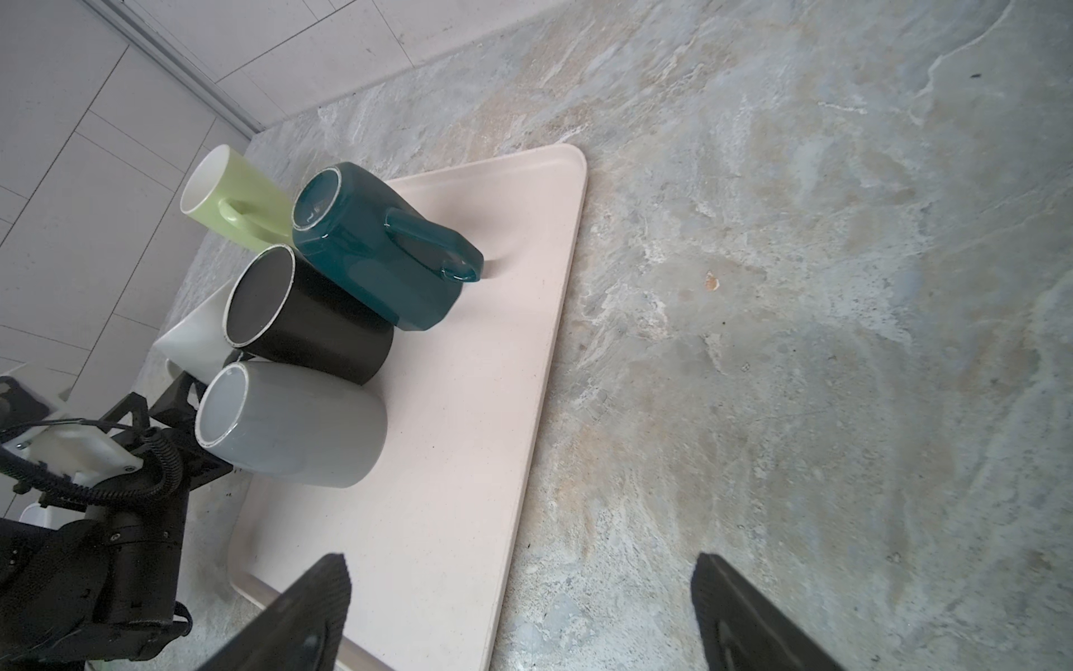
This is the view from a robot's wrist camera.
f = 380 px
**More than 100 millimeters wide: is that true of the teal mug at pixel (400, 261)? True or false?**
false

